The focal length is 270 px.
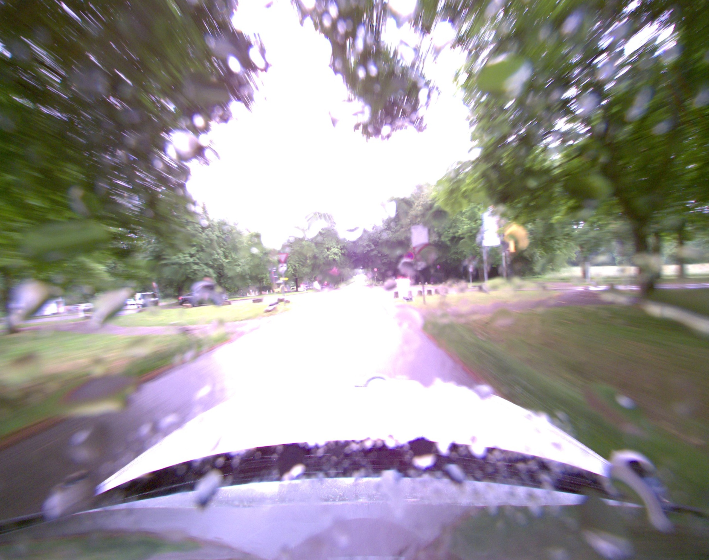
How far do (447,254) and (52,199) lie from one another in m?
44.4

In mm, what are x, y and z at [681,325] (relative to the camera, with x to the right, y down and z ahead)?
(7747, 1119, 6389)

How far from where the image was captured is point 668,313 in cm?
778

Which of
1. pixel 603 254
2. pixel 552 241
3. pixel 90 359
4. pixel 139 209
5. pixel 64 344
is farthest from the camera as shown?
pixel 552 241

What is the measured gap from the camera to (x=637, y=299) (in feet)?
31.0

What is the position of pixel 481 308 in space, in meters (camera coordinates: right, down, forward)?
(5.31, 1.28, 11.55)

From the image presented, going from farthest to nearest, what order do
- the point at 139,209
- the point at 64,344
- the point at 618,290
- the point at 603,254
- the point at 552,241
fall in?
1. the point at 552,241
2. the point at 603,254
3. the point at 618,290
4. the point at 64,344
5. the point at 139,209

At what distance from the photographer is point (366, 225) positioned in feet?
168

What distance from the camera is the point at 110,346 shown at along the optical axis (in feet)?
31.1

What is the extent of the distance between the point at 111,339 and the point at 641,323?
59.9ft

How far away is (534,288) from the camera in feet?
66.8

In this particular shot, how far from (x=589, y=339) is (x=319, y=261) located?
47826 mm

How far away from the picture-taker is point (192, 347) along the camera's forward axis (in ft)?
22.0

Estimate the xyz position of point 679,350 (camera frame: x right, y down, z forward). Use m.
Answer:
(5.69, 1.26, 4.72)

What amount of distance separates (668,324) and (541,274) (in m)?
44.6

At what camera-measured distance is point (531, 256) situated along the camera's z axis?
45.7 metres

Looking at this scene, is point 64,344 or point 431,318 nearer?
point 431,318

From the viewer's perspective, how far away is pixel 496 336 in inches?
303

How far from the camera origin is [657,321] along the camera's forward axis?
6.91 metres

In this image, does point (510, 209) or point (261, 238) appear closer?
point (510, 209)

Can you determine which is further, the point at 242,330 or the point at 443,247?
the point at 443,247

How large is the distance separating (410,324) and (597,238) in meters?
22.2

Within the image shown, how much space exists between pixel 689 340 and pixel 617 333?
1034mm
